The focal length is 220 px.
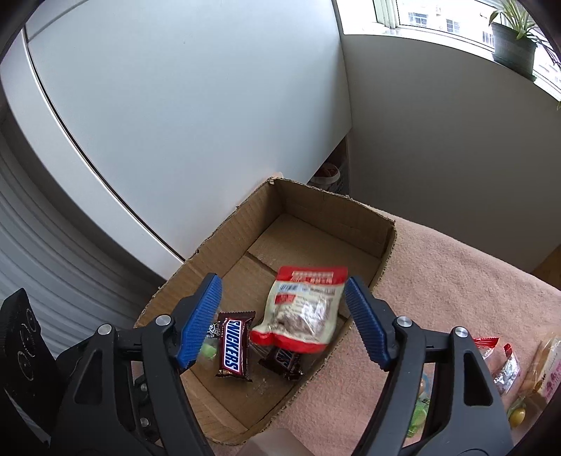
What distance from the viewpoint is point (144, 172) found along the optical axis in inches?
8.23

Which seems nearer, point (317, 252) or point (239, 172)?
point (317, 252)

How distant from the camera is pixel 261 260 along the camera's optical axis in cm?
25.7

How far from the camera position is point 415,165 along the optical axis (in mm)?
567

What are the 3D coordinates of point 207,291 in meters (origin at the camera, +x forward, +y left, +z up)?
(0.094, 0.035, -0.033)

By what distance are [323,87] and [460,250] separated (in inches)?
17.09

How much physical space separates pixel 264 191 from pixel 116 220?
0.594 feet

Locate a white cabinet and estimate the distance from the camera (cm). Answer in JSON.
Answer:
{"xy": [175, 122], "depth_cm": 21.7}

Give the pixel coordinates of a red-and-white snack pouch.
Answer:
(303, 310)

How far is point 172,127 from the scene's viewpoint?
0.22 metres

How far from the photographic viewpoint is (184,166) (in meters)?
0.25

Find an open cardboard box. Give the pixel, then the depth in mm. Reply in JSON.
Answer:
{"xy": [245, 224], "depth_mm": 257}

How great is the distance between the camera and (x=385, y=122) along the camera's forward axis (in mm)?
533

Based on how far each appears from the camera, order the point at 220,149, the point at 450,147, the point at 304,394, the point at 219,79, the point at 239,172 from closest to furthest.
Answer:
1. the point at 304,394
2. the point at 219,79
3. the point at 220,149
4. the point at 239,172
5. the point at 450,147

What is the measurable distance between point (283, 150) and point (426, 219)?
0.62 meters

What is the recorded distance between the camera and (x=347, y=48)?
16.52 inches

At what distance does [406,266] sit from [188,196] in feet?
0.93

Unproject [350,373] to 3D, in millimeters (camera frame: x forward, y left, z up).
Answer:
(159, -64, -142)

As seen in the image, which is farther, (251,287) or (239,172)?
(239,172)

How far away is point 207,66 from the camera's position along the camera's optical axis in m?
0.21
